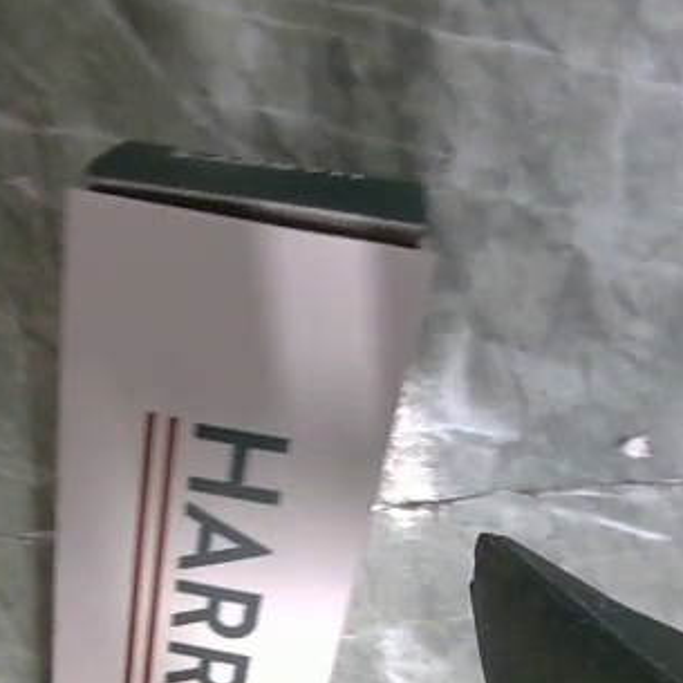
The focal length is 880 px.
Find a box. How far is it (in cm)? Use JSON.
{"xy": [242, 296], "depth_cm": 13.6}
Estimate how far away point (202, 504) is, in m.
0.15
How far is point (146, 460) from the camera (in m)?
0.15
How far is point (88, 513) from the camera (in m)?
0.16
